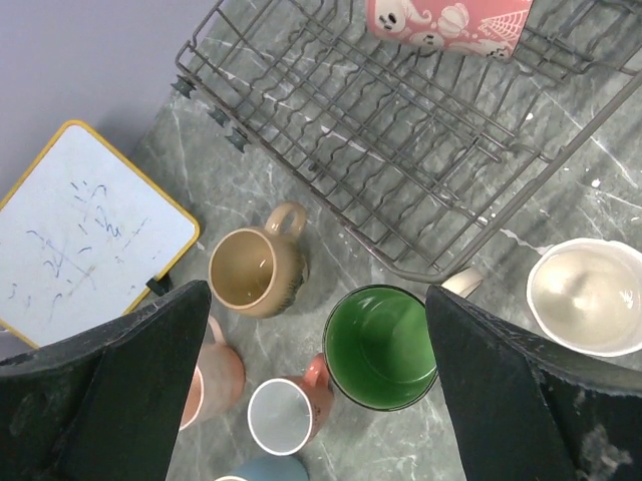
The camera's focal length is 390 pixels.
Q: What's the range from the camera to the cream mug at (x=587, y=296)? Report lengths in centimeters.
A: 36.4 cm
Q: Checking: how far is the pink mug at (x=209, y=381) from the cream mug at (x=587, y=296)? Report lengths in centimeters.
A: 38.4 cm
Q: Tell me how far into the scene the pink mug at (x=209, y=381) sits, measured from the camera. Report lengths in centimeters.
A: 41.6 cm
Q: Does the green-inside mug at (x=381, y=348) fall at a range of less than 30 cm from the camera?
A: No
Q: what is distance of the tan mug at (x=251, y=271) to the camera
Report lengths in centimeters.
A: 47.7 cm
